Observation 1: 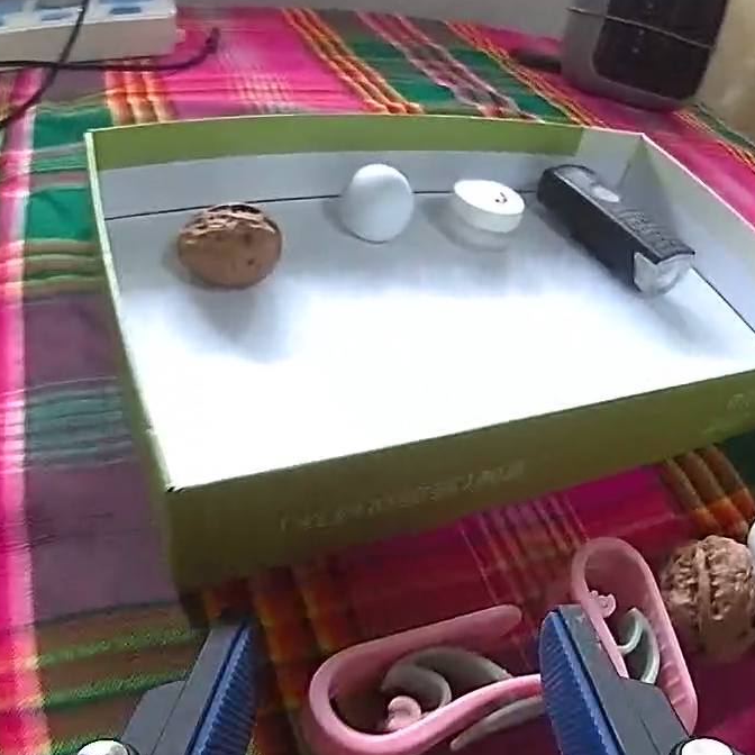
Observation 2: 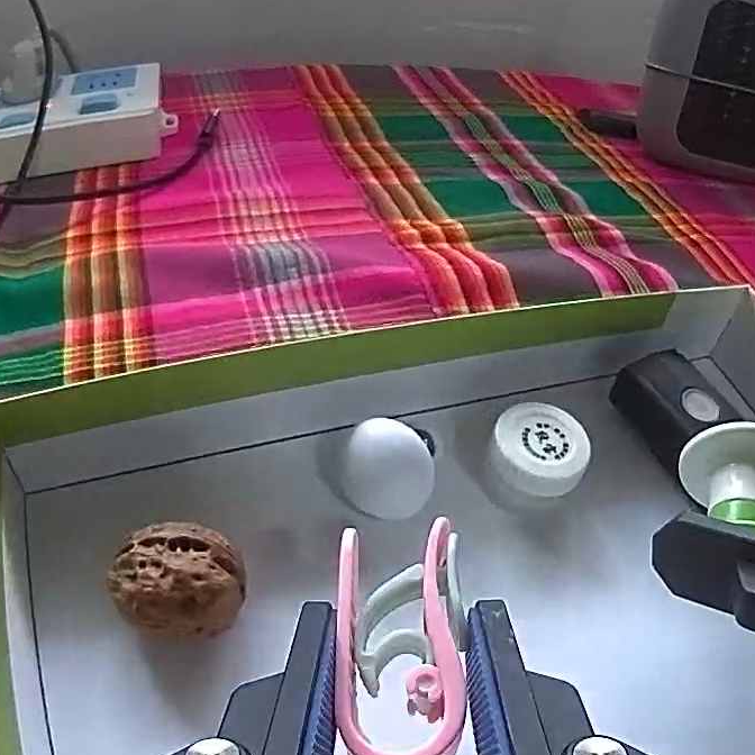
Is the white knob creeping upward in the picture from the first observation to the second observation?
no
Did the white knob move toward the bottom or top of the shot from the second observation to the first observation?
top
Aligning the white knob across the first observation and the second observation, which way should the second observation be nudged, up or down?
up
